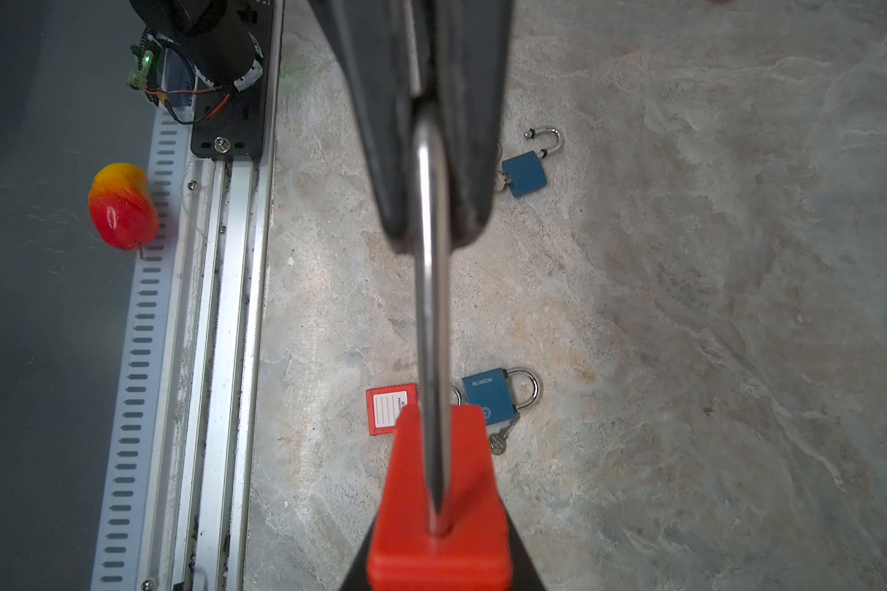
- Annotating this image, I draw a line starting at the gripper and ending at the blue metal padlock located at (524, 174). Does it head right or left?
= right
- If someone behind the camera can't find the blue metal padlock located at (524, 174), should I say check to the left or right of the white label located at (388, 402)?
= right
